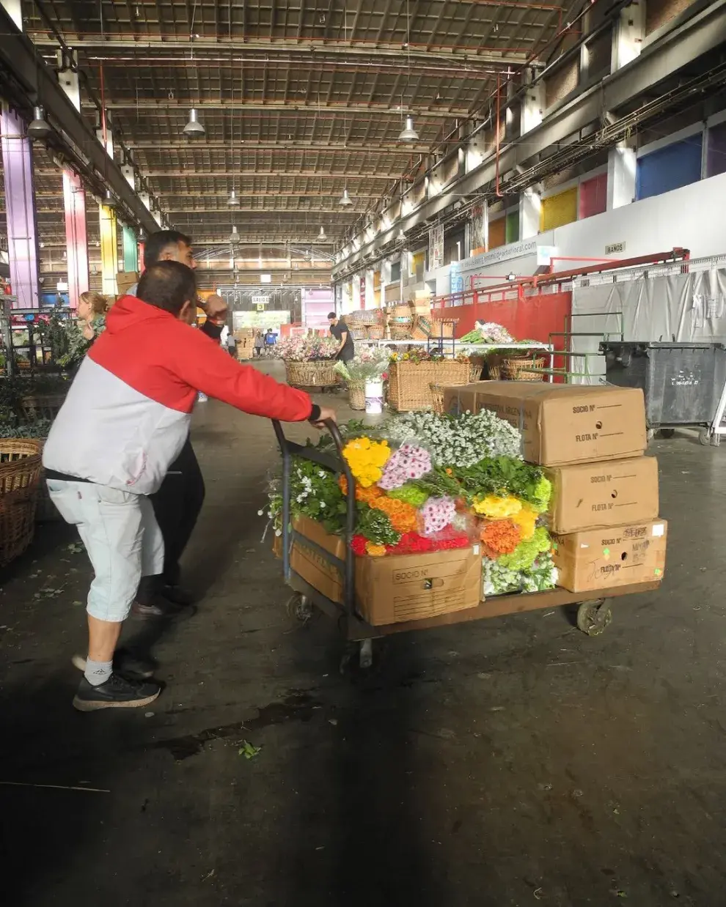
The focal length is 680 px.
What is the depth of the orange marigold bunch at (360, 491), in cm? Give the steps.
Endpoints: (339, 477), (384, 497)
True span ≈ 21.0 cm
Span in pixels = sqrt((384 - 339)^2 + (497 - 477)^2) = 49 px
Distance from the camera = focal length * true span / span in pixels = 680 * 21.0 / 49 = 291.4 cm
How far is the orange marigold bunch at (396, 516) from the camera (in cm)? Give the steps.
Endpoints: (379, 495), (415, 531)
True span ≈ 21.3 cm
Span in pixels = sqrt((415 - 379)^2 + (531 - 495)^2) = 51 px
Distance from the camera = focal length * true span / span in pixels = 680 * 21.3 / 51 = 284.0 cm
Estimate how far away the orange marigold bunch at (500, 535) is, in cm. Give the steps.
Endpoints: (480, 537), (521, 537)
True span ≈ 18.3 cm
Span in pixels = 521 - 480 = 41 px
Distance from the camera = focal length * true span / span in pixels = 680 * 18.3 / 41 = 303.5 cm
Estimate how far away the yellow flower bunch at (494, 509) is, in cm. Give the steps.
Endpoints: (472, 507), (522, 507)
True span ≈ 21.8 cm
Span in pixels = 522 - 472 = 50 px
Distance from the camera = focal length * true span / span in pixels = 680 * 21.8 / 50 = 296.5 cm
